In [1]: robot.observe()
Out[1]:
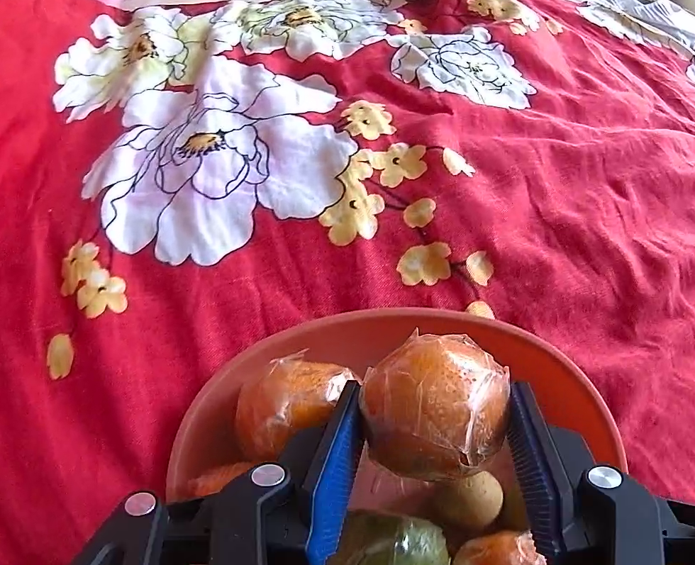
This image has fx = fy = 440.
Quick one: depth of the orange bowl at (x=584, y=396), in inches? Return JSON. {"estimate_in": 5.3}
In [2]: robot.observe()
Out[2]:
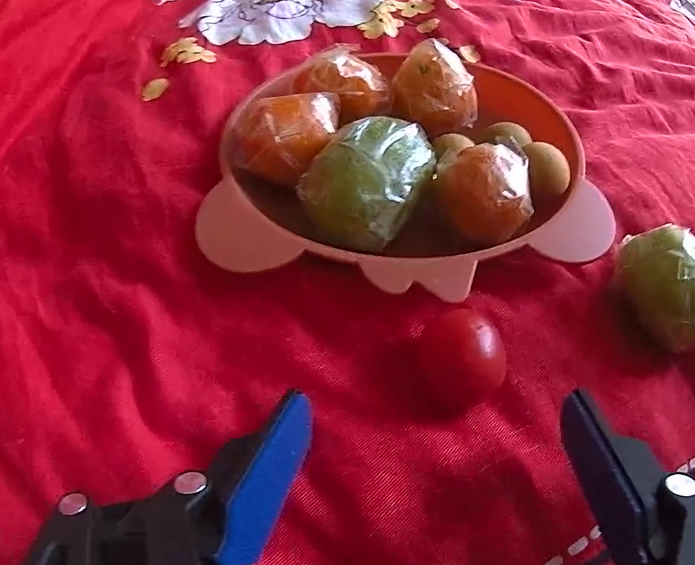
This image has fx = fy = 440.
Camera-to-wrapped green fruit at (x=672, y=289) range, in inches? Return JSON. {"estimate_in": 4.6}
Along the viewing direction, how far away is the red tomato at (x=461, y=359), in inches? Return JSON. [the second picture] {"estimate_in": 4.8}
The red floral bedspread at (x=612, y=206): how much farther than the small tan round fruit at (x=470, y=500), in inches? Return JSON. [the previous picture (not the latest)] {"estimate_in": 3.0}
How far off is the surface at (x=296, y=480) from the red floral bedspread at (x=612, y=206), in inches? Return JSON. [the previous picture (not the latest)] {"estimate_in": 8.3}
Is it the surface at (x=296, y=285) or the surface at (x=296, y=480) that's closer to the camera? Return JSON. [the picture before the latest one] {"estimate": "surface at (x=296, y=480)"}
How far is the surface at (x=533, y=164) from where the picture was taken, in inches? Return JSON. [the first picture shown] {"estimate_in": 8.2}
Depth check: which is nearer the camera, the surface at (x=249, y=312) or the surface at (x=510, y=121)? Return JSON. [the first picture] {"estimate": "surface at (x=249, y=312)"}
